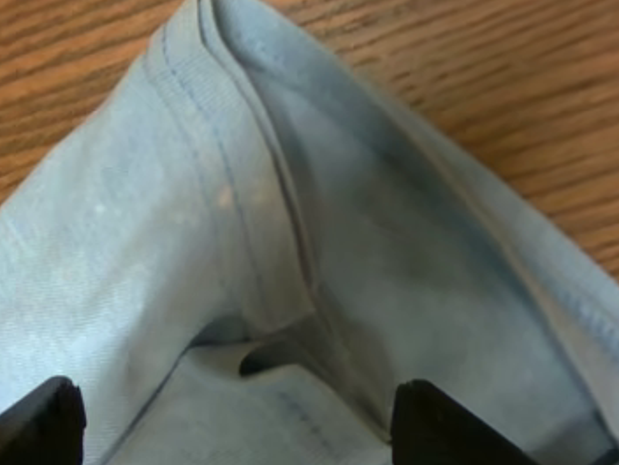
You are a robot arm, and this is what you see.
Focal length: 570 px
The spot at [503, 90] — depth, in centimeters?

12.4 centimeters.

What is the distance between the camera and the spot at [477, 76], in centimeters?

12.4 centimeters.

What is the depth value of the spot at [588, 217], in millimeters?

126 millimeters.

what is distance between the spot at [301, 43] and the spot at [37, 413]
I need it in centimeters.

8.5 centimeters.

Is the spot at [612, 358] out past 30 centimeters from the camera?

No.

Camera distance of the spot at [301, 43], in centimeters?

11.8 centimeters.

